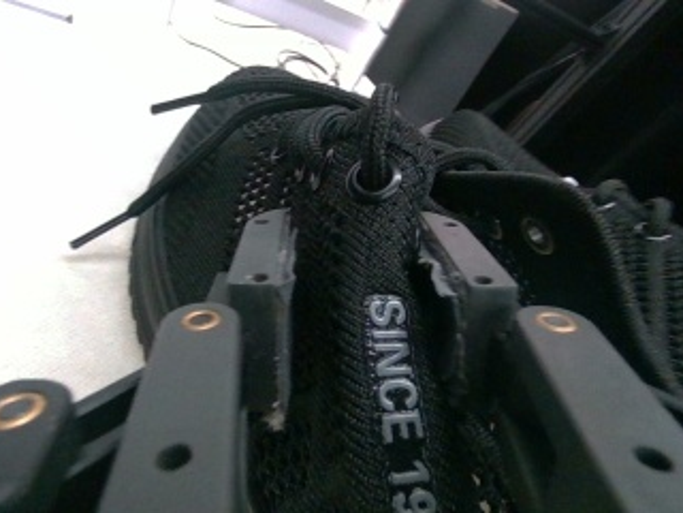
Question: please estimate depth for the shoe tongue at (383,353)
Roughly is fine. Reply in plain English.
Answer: From the viewpoint of this photo, the shoe tongue at (383,353) is 10 cm away.

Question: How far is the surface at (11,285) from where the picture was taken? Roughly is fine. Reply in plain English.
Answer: The surface at (11,285) is at a depth of 31 cm.

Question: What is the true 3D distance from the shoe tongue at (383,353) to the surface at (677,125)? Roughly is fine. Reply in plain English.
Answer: The distance separating the shoe tongue at (383,353) and the surface at (677,125) is roughly 119 cm.

